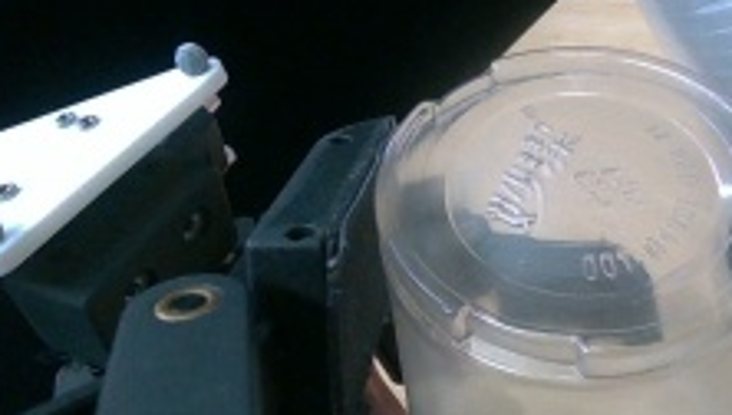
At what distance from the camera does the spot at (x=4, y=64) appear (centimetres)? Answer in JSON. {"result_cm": 88.5}
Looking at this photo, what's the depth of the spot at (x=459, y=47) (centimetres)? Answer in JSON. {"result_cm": 112.3}
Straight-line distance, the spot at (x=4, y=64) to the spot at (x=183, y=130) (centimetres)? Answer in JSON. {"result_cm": 80.5}
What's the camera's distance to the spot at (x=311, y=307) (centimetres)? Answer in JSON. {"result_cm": 7.8}
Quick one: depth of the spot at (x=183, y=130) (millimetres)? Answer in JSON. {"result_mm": 181}
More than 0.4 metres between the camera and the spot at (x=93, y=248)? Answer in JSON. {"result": false}
